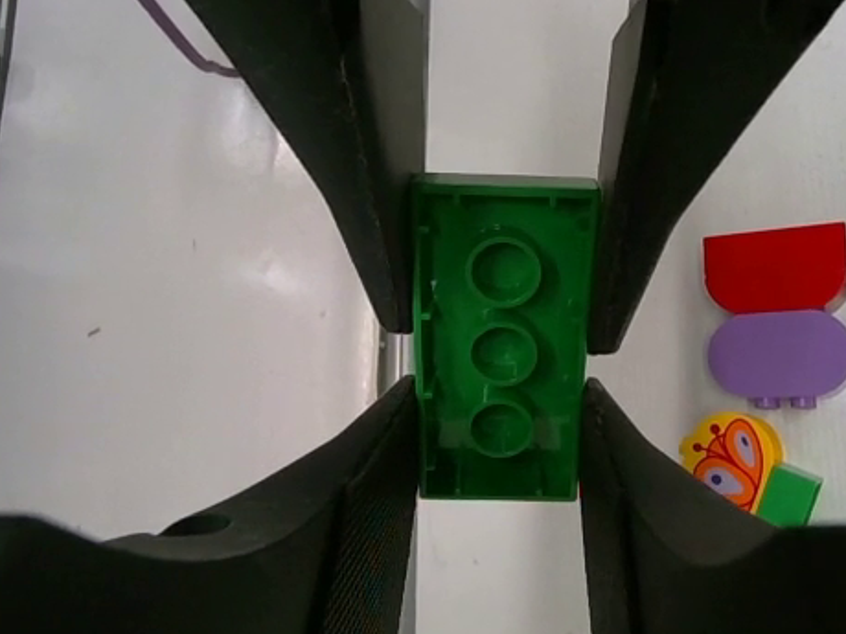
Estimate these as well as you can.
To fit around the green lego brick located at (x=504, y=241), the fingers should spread 0.03 meters.
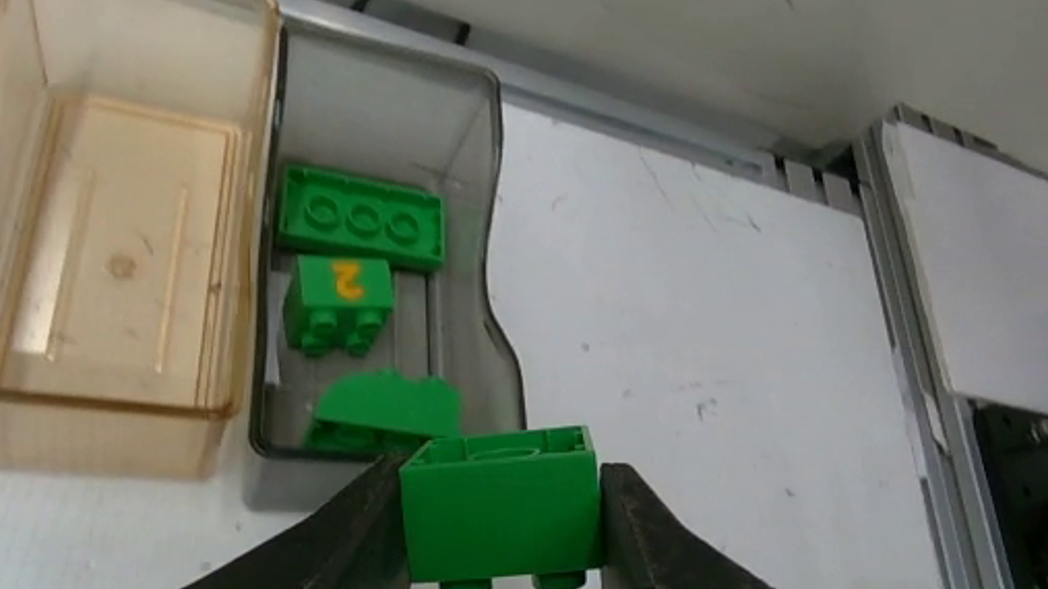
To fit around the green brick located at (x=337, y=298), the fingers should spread 0.04 meters.
